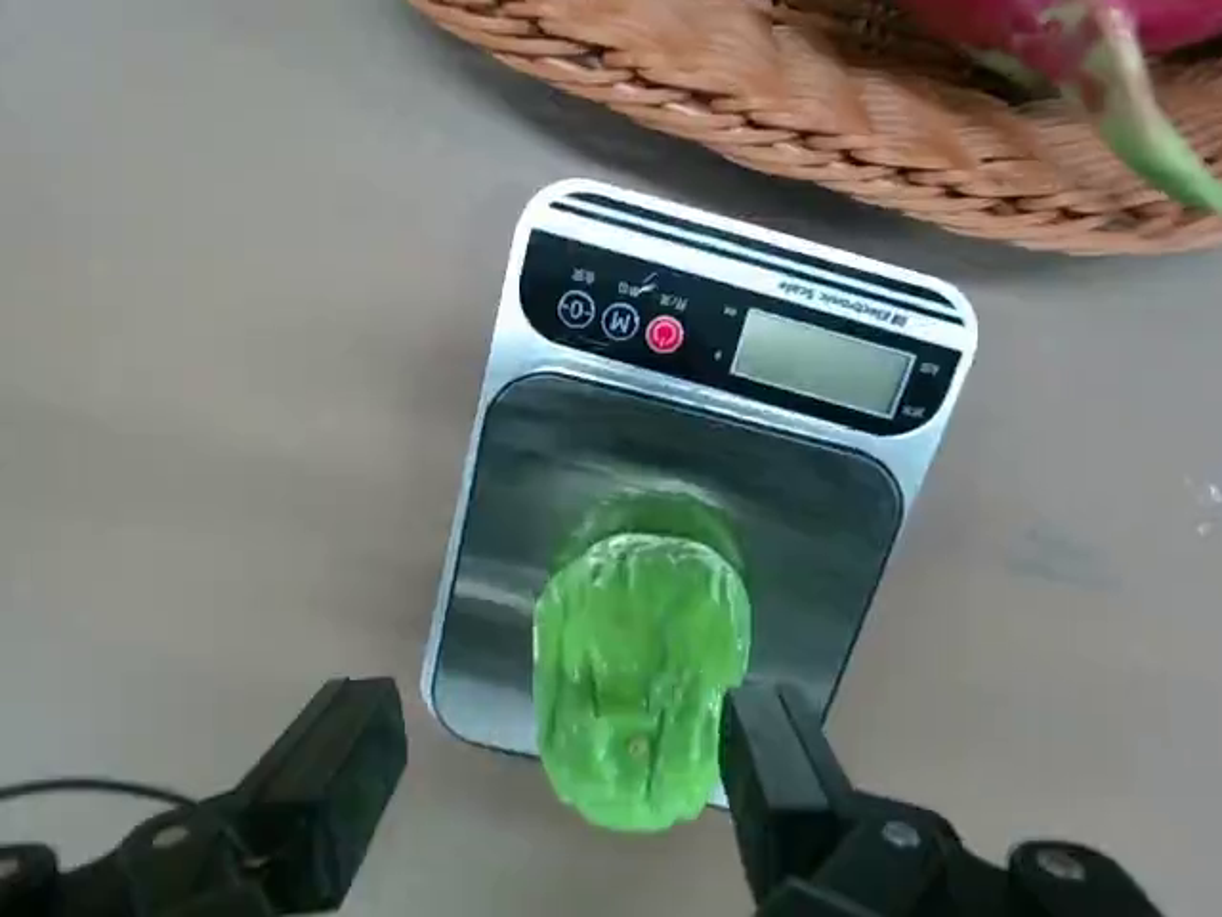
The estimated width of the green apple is 2.3 in.
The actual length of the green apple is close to 4.0 in.
